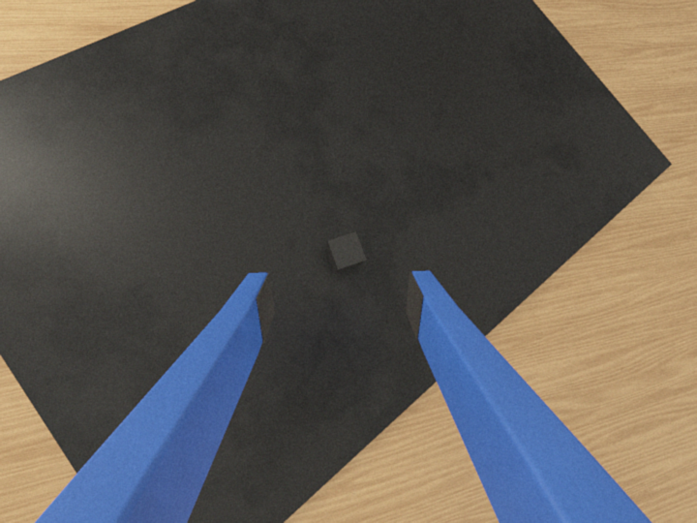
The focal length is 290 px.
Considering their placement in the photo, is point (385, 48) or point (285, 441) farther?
point (385, 48)

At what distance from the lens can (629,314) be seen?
24.8 centimetres

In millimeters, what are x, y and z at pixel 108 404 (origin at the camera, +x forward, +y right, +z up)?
(180, -148, -88)

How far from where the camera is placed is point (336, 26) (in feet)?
0.835

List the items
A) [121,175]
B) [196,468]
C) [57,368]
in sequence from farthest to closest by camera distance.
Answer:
1. [121,175]
2. [57,368]
3. [196,468]

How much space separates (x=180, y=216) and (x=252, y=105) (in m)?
0.104

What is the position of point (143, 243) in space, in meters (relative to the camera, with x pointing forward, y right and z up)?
(0.199, -0.140, 0.012)

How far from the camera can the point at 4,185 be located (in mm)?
193

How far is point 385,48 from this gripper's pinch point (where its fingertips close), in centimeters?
24.1

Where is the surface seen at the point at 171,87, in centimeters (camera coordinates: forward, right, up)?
(22.3, -13.5, 13.3)

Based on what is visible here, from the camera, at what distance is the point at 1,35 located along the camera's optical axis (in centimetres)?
21.3

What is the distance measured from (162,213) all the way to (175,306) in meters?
0.066

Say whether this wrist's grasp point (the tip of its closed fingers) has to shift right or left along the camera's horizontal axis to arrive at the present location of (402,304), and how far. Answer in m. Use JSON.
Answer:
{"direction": "right", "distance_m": 0.044}

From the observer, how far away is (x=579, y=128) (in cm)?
27.4

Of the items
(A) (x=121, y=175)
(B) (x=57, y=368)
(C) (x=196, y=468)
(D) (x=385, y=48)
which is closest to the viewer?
(C) (x=196, y=468)

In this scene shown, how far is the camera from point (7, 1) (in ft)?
0.716

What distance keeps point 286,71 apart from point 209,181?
0.371 feet

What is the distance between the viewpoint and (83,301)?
0.188m

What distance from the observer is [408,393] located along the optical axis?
0.207 meters

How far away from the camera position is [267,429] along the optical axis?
190mm

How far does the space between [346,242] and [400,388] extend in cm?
11.1

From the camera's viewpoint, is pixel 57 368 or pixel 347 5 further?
pixel 347 5

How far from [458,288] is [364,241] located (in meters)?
0.082

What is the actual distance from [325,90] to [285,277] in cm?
15.9

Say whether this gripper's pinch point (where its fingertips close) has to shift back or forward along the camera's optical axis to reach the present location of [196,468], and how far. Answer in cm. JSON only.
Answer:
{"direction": "back", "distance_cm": 6.4}

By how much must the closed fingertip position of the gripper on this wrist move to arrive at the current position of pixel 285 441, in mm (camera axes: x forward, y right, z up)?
(58, -38, -103)

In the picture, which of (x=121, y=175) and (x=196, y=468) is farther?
(x=121, y=175)
